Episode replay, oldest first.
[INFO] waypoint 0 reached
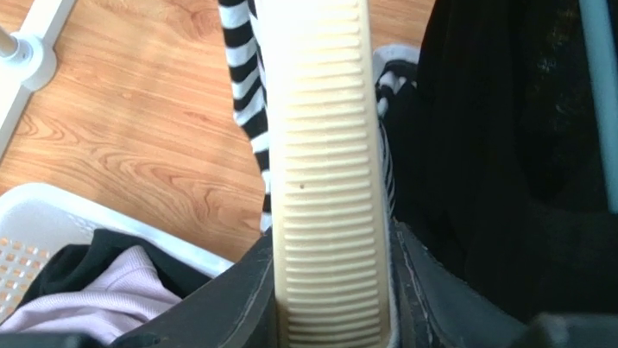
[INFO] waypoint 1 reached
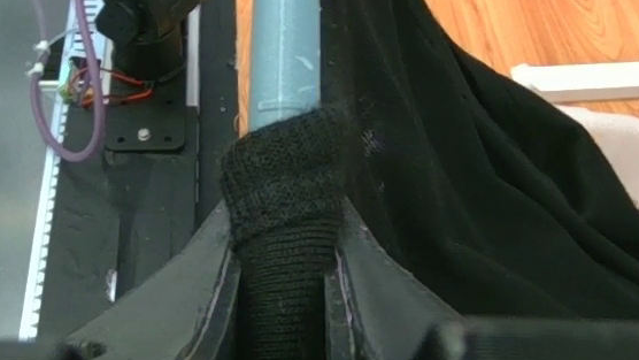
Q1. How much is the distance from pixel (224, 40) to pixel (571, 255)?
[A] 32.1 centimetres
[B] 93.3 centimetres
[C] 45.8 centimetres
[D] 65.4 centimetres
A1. [C]

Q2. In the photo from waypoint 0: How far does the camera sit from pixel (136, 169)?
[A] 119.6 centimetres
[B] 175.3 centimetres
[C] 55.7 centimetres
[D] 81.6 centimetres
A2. [C]

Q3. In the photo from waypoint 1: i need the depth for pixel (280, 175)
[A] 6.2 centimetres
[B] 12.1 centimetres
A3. [B]

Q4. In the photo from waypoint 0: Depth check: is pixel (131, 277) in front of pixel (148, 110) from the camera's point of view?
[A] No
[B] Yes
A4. [B]

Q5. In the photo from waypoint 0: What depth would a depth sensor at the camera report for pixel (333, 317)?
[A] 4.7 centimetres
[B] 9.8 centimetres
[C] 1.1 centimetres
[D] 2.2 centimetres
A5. [B]

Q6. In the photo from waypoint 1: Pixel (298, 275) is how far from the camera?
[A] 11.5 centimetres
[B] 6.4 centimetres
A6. [A]

